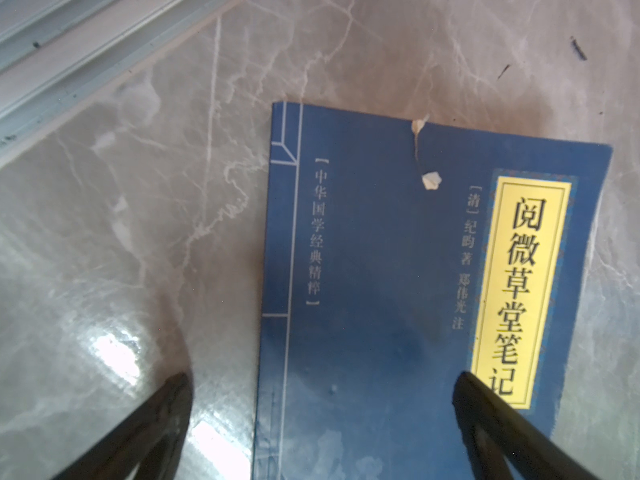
Input: Is point (x=535, y=441) farther from the camera than the yellow label at (x=523, y=282), or is it the other way around?
Output: The yellow label at (x=523, y=282).
Input: Is point (x=630, y=43) in front of point (x=405, y=429), as seen from the camera? (Y/N)
Output: N.
Input: camera to point (x=205, y=121) distance pls
Output: 9.2 centimetres.
